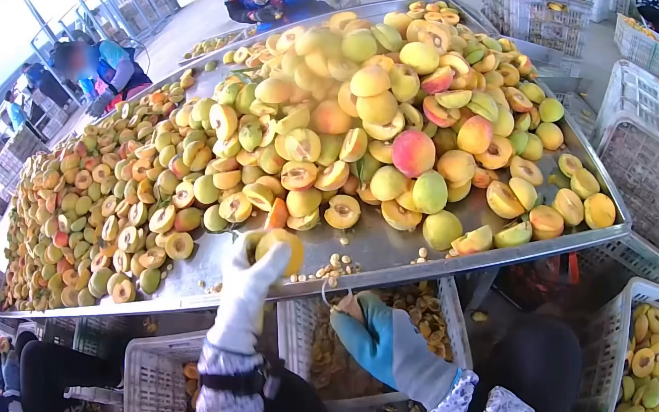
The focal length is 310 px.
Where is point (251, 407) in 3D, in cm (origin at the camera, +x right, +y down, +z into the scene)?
(-9.4, 23.4, 30.1)

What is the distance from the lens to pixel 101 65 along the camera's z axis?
51.48 inches

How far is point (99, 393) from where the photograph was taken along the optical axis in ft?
2.371

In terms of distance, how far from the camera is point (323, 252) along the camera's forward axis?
0.507 m

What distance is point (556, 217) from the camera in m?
0.378

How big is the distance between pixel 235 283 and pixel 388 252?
9.82 inches

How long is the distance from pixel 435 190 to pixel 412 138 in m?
0.082

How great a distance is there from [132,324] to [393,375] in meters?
1.223

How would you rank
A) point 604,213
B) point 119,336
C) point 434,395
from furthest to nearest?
1. point 119,336
2. point 604,213
3. point 434,395

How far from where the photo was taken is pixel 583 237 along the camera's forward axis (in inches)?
13.44

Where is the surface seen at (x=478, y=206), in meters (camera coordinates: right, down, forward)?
(0.251, -0.005, 0.481)

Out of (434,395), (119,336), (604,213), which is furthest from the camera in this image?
(119,336)

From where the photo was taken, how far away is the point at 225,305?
0.337 meters

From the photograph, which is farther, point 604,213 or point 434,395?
point 604,213

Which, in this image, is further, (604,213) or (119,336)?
(119,336)

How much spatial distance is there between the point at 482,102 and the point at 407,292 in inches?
19.07

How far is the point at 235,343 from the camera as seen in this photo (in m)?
0.321

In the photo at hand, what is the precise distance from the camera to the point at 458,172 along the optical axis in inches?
17.66

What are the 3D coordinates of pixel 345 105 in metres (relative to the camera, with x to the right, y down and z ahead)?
(0.025, -0.162, 0.482)

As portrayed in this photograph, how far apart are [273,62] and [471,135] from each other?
403 millimetres

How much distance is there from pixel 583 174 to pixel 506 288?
398 mm

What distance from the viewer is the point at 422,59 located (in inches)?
17.77

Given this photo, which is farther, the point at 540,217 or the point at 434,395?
the point at 540,217
